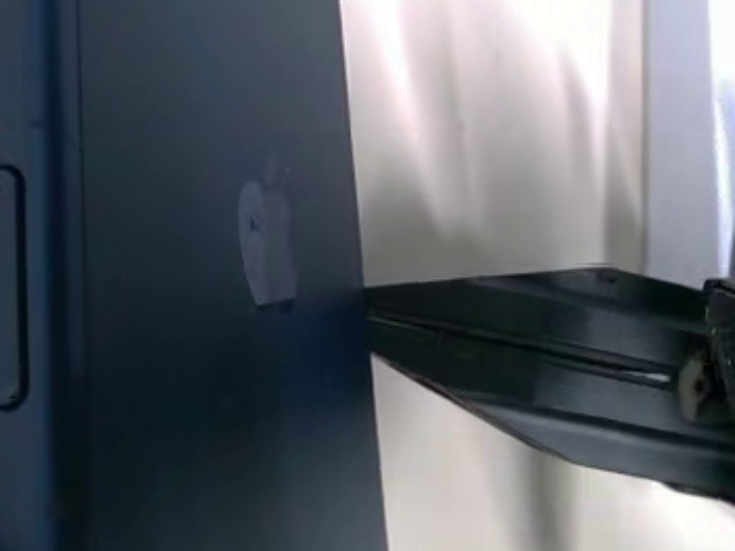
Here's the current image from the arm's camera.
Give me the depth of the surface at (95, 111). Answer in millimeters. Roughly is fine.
64mm

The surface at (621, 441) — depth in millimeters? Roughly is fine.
131mm

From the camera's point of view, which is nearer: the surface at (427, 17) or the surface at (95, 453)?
the surface at (95, 453)

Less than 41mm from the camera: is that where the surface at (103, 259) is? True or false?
false

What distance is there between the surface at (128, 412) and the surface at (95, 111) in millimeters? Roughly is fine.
25mm

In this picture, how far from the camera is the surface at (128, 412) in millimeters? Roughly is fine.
68mm

